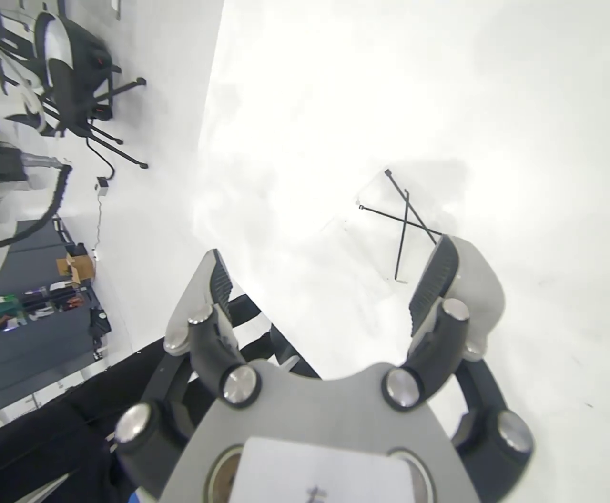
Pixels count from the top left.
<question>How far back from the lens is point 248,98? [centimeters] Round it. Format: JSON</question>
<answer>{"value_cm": 28}</answer>
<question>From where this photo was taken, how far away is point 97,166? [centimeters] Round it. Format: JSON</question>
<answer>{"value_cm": 240}</answer>
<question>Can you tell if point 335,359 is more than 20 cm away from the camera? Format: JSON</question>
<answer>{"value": true}</answer>
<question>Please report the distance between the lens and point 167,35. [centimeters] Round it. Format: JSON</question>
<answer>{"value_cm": 138}</answer>
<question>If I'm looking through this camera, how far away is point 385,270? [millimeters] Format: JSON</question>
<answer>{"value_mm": 230}</answer>
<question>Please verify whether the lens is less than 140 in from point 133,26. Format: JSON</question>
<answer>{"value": true}</answer>
